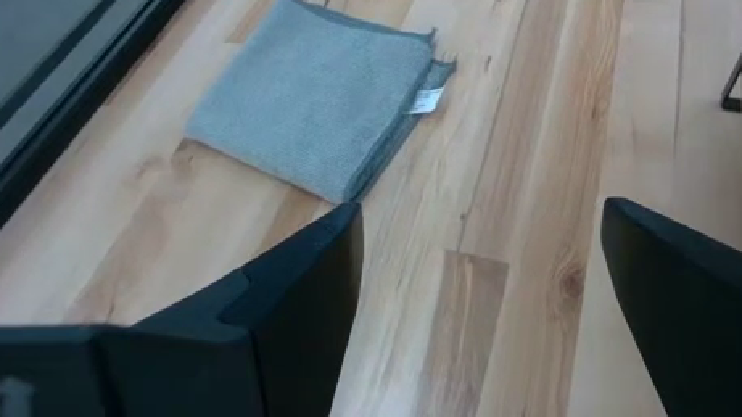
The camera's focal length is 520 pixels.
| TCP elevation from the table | 0.205 m |
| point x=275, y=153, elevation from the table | 0.015 m |
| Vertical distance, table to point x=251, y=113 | 0.019 m |
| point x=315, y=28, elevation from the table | 0.019 m |
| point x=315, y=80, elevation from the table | 0.018 m |
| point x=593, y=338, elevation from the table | 0.000 m |
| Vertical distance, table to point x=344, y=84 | 0.016 m |
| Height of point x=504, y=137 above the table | 0.000 m |
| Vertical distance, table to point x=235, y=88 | 0.021 m |
